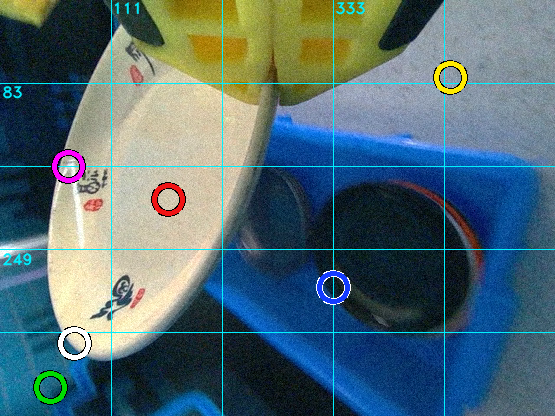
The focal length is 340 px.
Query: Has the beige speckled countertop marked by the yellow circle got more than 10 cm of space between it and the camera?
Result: yes
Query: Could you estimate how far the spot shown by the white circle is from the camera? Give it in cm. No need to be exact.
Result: 11 cm
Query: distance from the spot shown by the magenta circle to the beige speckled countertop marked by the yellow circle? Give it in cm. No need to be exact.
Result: 28 cm
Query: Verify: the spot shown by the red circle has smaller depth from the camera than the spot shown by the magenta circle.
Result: yes
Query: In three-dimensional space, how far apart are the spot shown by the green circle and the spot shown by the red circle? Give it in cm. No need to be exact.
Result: 48 cm
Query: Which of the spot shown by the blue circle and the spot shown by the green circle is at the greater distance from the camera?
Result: the spot shown by the green circle
